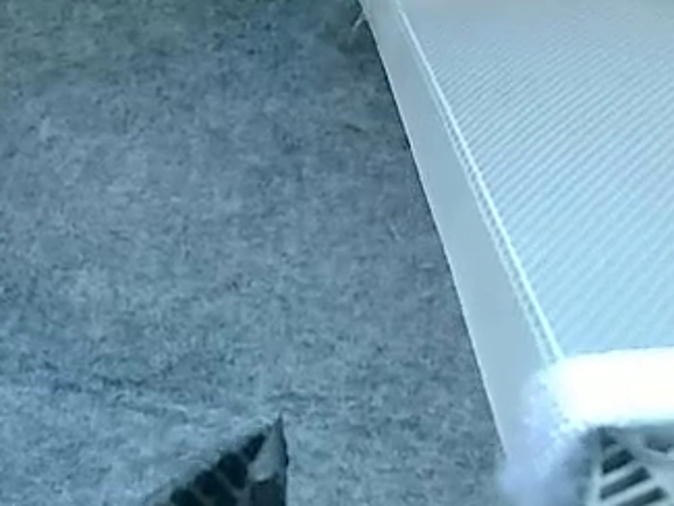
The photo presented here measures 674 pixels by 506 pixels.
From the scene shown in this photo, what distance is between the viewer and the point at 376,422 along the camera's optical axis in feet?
0.785

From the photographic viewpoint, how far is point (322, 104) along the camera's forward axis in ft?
0.946

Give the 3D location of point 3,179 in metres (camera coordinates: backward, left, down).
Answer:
(-0.291, 0.104, -0.023)

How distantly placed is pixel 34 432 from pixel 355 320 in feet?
0.303

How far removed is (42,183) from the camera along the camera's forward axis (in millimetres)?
288

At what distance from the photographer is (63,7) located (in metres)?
0.321

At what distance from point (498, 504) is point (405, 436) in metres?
0.028

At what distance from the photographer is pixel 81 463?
244 millimetres

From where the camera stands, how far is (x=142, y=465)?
24.2 centimetres

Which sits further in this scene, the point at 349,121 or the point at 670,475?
the point at 349,121

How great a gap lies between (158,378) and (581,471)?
6.06 inches

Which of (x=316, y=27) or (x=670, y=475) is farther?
(x=316, y=27)

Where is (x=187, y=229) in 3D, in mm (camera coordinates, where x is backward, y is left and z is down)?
(-274, 44, -7)

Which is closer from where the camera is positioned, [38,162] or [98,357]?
[98,357]

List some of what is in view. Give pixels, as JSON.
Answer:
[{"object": "translucent white pouch", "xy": [621, 164]}]

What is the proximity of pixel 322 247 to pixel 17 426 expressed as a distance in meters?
0.097

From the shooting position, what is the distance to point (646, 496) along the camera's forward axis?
110 millimetres

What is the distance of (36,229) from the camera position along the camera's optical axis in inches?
11.05
